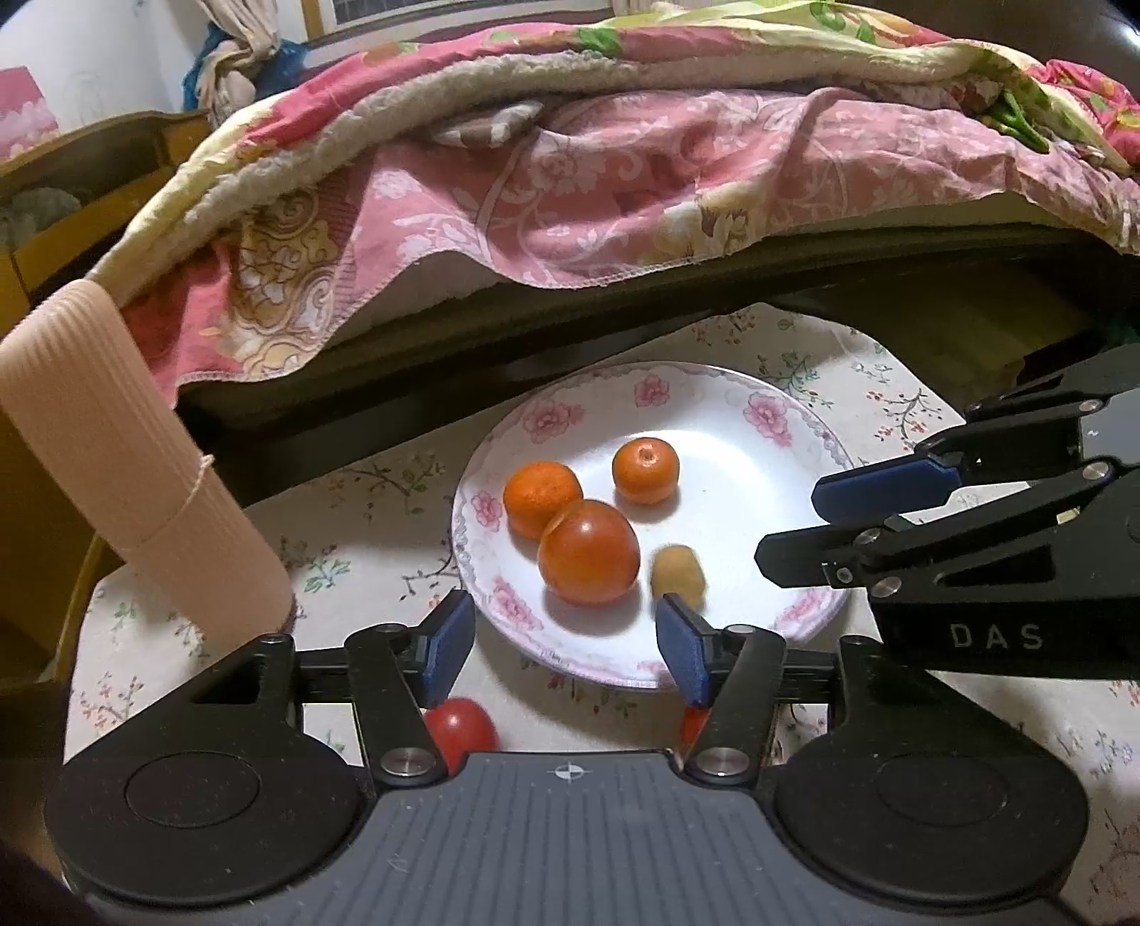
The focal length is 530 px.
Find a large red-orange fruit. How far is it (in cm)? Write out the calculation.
Location: (588, 551)
Opposite edges: (553, 592), (626, 519)
Apparent size = √((626 − 553)² + (592 − 519)²) = 103 px
True size ≈ 4.0 cm
Depth = focal length × true size ÷ apparent size = 530 × 4.0 ÷ 103 = 20.6 cm
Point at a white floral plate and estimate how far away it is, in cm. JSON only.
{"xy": [754, 451], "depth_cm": 26.0}
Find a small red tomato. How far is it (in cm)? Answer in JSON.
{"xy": [461, 728], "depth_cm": 17.2}
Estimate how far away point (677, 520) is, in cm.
24.5
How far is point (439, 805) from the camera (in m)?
0.050
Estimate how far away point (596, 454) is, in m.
0.275
